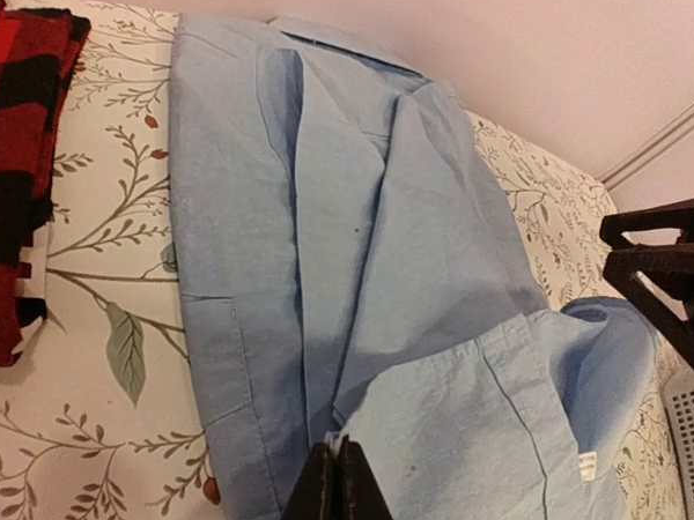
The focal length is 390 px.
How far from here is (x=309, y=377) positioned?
0.510 ft

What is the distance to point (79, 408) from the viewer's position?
11.1 cm

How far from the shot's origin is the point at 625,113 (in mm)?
493

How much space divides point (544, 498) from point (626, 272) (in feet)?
0.391

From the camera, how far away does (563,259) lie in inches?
14.40

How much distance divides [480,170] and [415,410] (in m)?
0.231

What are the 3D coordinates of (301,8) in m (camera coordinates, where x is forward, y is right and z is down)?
(0.275, -0.036, -0.205)

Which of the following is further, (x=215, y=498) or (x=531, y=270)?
(x=531, y=270)

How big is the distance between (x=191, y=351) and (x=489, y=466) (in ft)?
0.448

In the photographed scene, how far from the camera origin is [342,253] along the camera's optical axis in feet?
0.638

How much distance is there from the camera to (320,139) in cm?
21.0

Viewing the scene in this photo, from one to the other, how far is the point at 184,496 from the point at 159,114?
18.5cm

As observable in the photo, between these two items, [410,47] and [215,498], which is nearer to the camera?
[215,498]

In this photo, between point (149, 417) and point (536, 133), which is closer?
point (149, 417)

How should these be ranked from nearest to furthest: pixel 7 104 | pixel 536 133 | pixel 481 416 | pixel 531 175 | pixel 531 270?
pixel 7 104, pixel 481 416, pixel 531 270, pixel 531 175, pixel 536 133

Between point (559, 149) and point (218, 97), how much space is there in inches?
21.47

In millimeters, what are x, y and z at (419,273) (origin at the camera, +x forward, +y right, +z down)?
(212, 39, 7)

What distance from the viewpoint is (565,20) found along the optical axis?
324mm

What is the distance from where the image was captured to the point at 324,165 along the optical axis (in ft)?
0.680

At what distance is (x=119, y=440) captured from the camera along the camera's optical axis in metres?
0.114

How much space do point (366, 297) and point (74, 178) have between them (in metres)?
0.148

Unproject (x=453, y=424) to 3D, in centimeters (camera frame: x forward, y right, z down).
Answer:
(15.9, 4.7, 7.2)

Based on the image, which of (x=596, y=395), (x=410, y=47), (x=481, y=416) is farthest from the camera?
(x=410, y=47)
